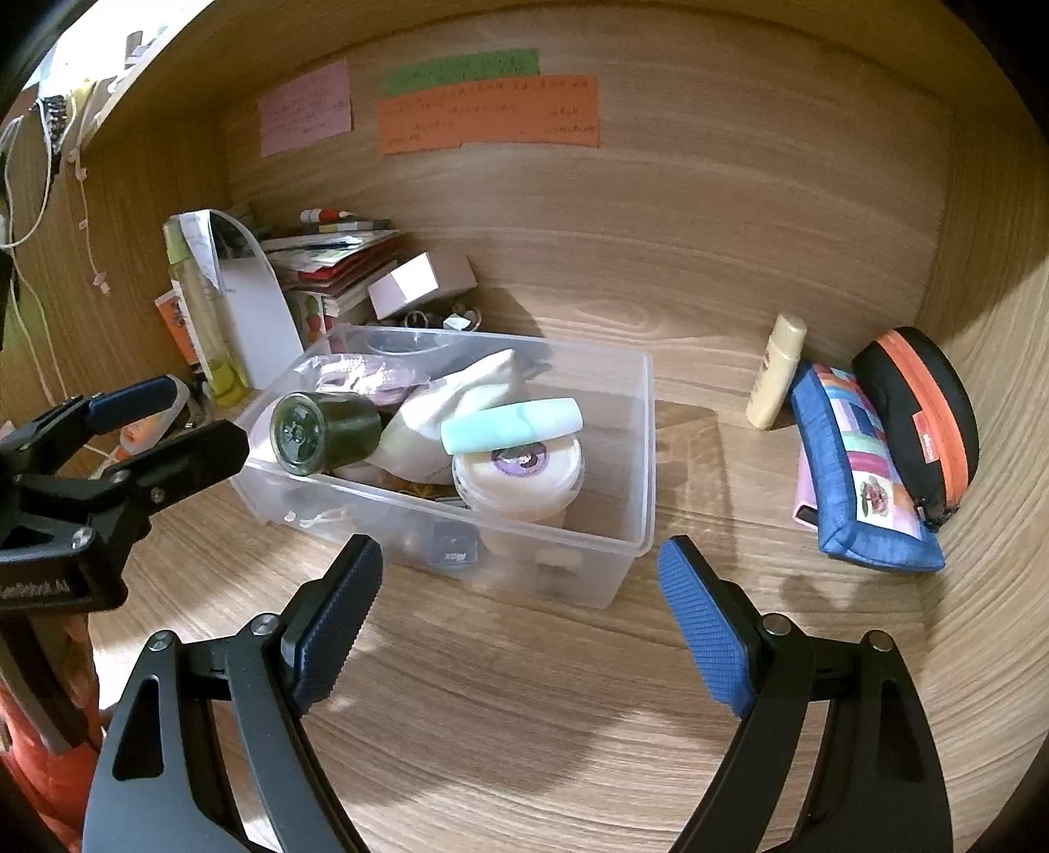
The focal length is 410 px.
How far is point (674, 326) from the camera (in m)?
0.331
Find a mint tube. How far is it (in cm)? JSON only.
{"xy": [512, 424], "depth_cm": 19.8}
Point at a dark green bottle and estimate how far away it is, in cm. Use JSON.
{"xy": [325, 430], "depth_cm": 16.9}
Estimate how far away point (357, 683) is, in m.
0.172
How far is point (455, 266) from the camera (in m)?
0.331
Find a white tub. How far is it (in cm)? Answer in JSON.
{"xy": [518, 476], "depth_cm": 19.6}
